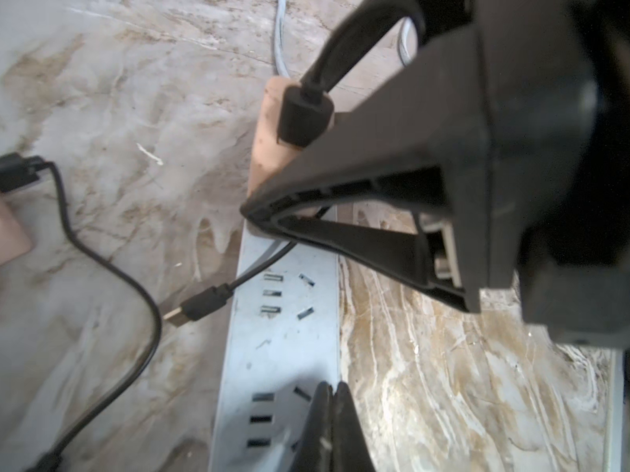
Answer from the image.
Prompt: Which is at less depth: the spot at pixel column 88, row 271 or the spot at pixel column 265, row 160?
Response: the spot at pixel column 265, row 160

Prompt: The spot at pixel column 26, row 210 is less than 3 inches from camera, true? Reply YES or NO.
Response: NO

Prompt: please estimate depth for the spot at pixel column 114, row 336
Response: 4.4 inches

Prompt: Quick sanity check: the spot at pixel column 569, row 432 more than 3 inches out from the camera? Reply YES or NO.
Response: YES

